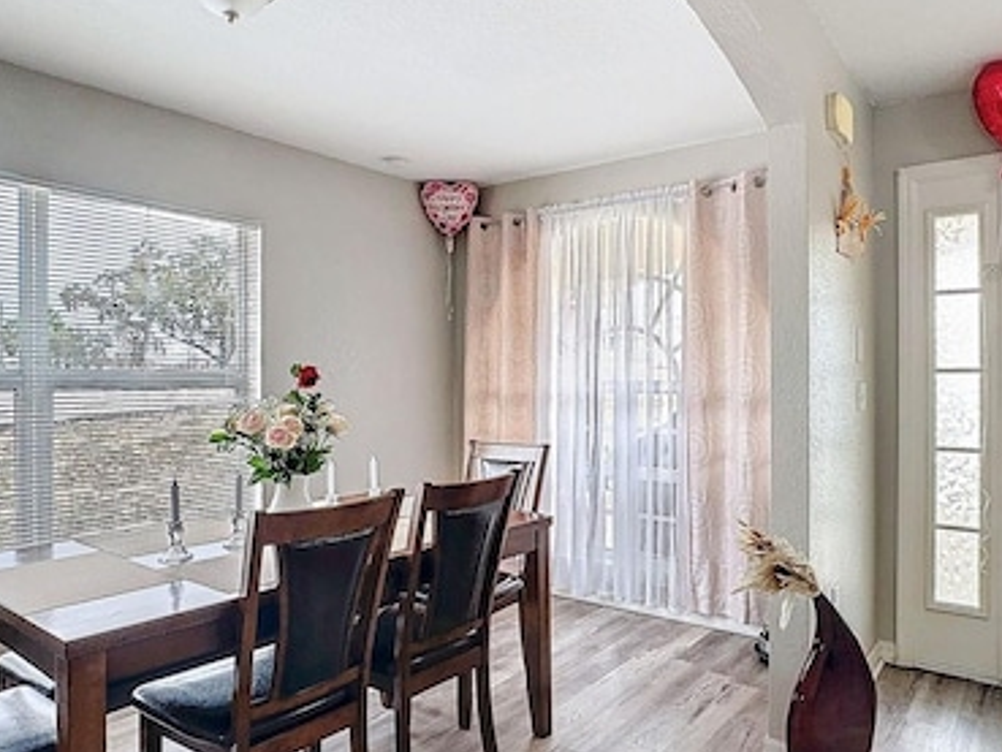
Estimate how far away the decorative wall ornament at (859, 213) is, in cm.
268.8
